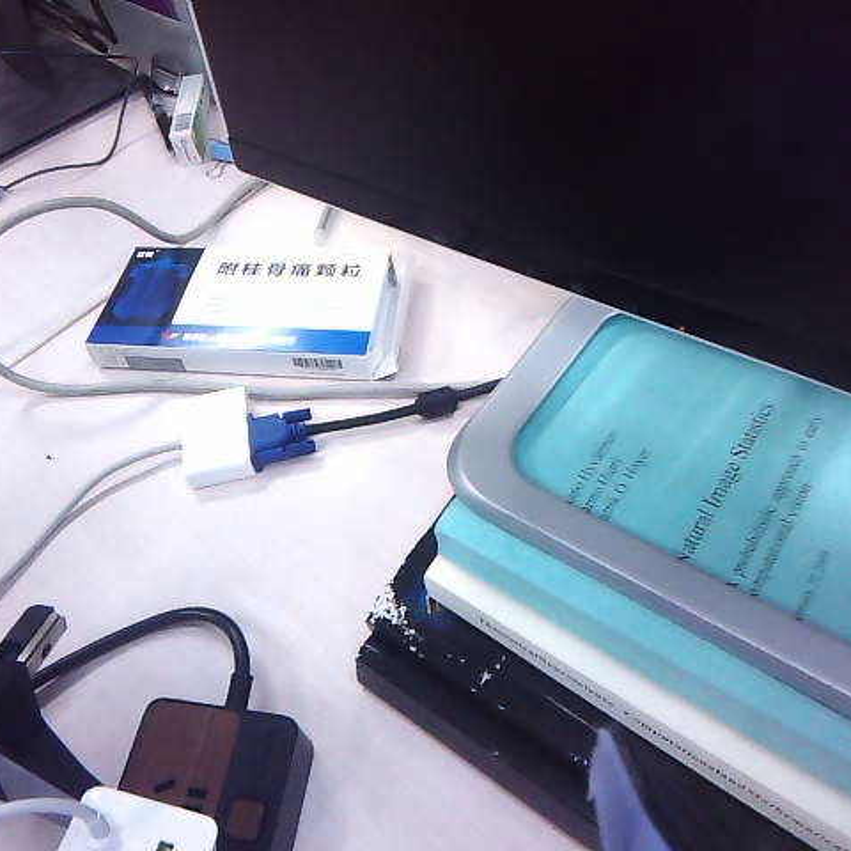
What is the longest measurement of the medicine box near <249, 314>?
Estimated 20.2 centimeters.
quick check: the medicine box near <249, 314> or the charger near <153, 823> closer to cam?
The charger is the nearer one.
